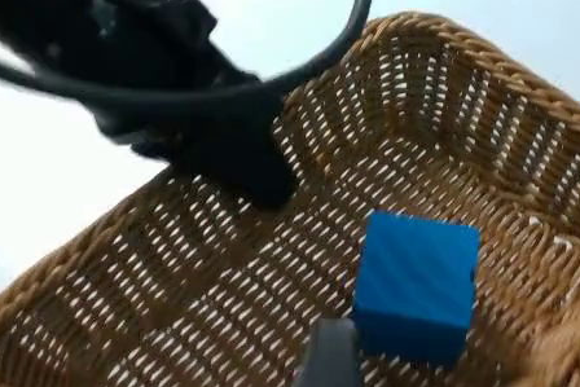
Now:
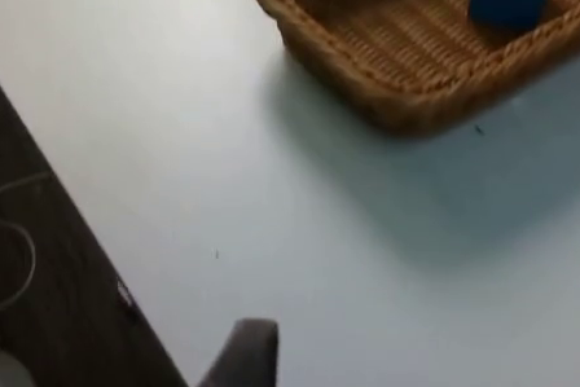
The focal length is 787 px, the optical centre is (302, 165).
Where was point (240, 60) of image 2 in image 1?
out of view
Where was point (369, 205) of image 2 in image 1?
out of view
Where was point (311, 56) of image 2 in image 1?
out of view
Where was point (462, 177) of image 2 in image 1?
out of view
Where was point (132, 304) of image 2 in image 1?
out of view
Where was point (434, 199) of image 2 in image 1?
out of view
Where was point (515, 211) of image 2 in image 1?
out of view
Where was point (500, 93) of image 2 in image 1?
out of view
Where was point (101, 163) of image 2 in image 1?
out of view
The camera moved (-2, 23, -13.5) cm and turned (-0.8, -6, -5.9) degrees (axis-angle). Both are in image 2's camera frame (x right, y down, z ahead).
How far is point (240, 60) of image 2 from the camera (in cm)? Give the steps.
Same point in image 1: out of view, so can't triangulate
Depth by eye: about 57.0 cm
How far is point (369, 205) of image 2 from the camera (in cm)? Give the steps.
Same point in image 1: out of view, so can't triangulate
Depth by eye: about 48.6 cm
